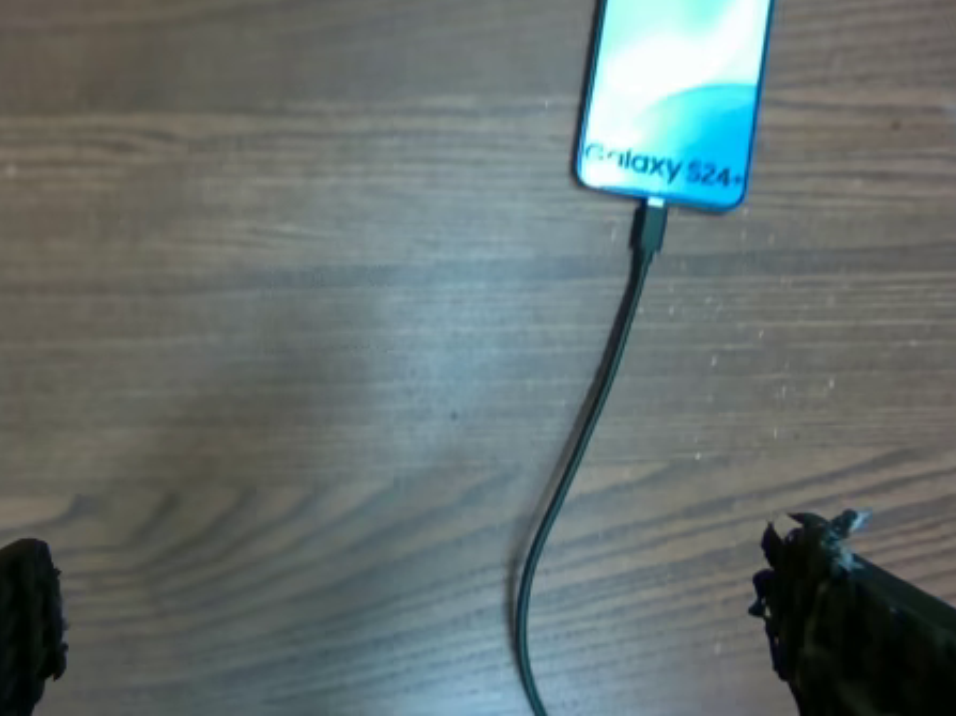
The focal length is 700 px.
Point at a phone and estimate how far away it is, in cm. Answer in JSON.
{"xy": [685, 7], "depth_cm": 30.3}
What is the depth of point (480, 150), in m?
0.304
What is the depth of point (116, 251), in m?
0.294
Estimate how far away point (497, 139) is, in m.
0.304
